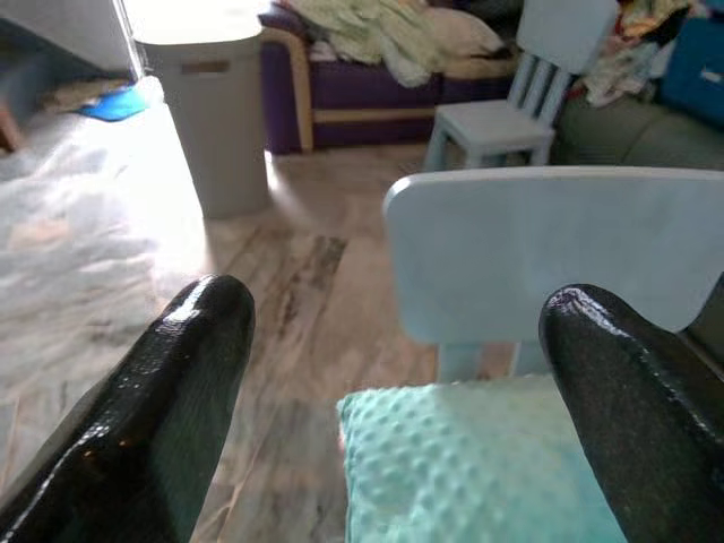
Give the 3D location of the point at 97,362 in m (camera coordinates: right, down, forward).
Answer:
(-0.622, 0.216, 1.049)

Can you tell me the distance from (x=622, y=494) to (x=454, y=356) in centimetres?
46.5

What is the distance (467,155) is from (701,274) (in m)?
0.93

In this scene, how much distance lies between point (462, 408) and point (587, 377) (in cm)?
38.1

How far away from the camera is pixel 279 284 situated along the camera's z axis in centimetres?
125.8

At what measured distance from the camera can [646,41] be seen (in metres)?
1.21

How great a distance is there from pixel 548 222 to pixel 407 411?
9.08 inches

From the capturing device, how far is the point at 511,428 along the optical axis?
1.387 ft

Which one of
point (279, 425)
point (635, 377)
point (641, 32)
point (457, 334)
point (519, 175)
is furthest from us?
point (641, 32)

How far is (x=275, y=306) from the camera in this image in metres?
1.19

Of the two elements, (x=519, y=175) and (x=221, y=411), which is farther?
(x=519, y=175)

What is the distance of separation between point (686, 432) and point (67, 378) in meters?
1.21

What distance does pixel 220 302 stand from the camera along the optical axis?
0.292 ft

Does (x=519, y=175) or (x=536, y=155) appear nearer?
(x=519, y=175)

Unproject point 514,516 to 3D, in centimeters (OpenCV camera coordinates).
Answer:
(11.7, 19.7, 36.3)

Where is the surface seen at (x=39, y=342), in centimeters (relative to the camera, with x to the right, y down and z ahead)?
(-79.0, 17.6, 109.4)

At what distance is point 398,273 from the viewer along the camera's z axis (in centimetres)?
46.8

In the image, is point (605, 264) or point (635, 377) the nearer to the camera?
point (635, 377)

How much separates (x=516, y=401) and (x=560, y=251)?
15.5cm

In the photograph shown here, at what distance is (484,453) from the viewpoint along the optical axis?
40.5 centimetres

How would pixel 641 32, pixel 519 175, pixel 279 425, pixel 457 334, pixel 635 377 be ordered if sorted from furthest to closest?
pixel 641 32, pixel 279 425, pixel 457 334, pixel 519 175, pixel 635 377

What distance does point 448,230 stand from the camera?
1.461 feet

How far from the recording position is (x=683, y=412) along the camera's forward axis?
6.3cm
